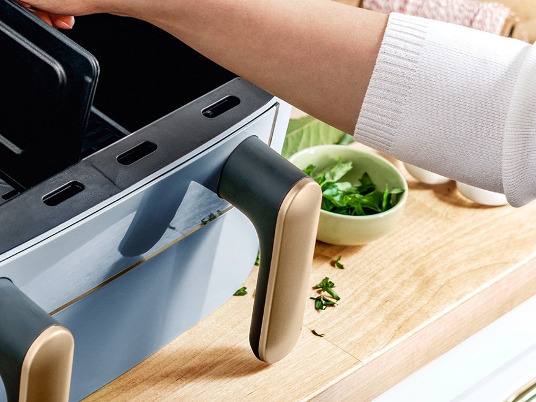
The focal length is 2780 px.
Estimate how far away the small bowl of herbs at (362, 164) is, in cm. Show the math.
Edge pixels: (288, 157), (401, 216)
True size ≈ 8.4 cm
Apparent size = sqrt((401 - 288)^2 + (216 - 157)^2) = 127 px
Distance = focal length * true size / apparent size = 2780 * 8.4 / 127 = 183.9 cm
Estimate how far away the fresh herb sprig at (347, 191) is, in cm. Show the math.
Edge pixels: (305, 166), (389, 209)
True size ≈ 6.3 cm
Apparent size = sqrt((389 - 305)^2 + (209 - 166)^2) = 94 px
Distance = focal length * true size / apparent size = 2780 * 6.3 / 94 = 186.3 cm
